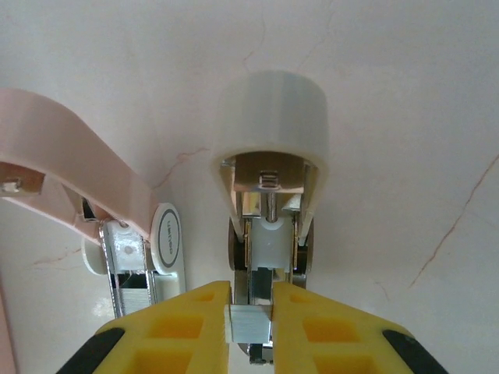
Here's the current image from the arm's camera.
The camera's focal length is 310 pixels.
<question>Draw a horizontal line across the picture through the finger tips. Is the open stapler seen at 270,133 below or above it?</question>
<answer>In the picture, the open stapler seen at 270,133 is above the finger tips.</answer>
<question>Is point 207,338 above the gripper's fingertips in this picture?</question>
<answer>Nope.</answer>
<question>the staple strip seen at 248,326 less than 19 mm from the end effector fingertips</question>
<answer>yep</answer>
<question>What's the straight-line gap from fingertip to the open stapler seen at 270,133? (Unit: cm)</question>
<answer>Measured at the fingertips, my distance to the open stapler seen at 270,133 is 6.2 cm.</answer>
